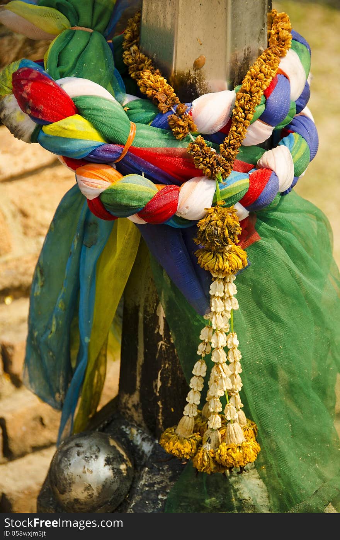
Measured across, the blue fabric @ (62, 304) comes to 2.4 in.
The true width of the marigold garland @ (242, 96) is 6.0 in.
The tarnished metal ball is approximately 3.0 in in width.
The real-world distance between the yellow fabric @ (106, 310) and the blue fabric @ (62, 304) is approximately 2.0 in.
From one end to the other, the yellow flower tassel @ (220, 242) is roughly 2.3 in.
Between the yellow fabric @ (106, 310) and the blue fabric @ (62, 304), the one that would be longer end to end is the blue fabric.
